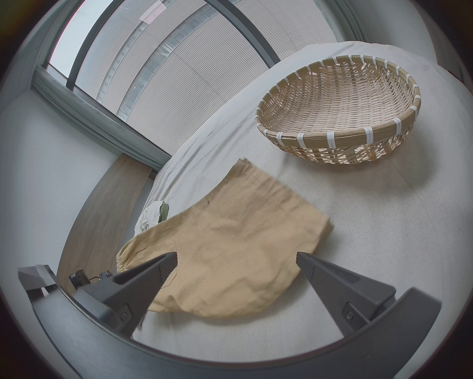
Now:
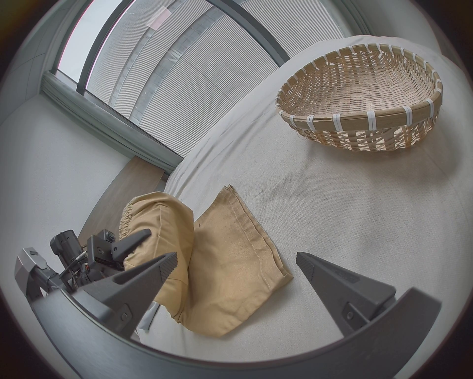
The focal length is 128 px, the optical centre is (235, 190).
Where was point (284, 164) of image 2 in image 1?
[262, 170]
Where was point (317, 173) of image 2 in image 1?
[288, 180]
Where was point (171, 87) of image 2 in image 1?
[160, 84]
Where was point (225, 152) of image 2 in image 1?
[210, 154]
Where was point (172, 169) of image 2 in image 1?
[160, 167]
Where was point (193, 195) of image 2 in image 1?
[180, 195]
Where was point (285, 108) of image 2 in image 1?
[264, 118]
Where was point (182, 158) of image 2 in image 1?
[170, 156]
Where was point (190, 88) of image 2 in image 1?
[180, 86]
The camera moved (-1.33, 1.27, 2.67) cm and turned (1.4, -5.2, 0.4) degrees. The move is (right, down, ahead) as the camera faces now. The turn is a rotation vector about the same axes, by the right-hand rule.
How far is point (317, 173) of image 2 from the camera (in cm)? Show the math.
In image 1: (288, 180)
Lens distortion: too large to triangulate
Depth by eye ≈ 16.3 cm
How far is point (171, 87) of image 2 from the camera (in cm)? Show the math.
In image 1: (160, 84)
Lens distortion: too large to triangulate
Depth by eye ≈ 86.7 cm
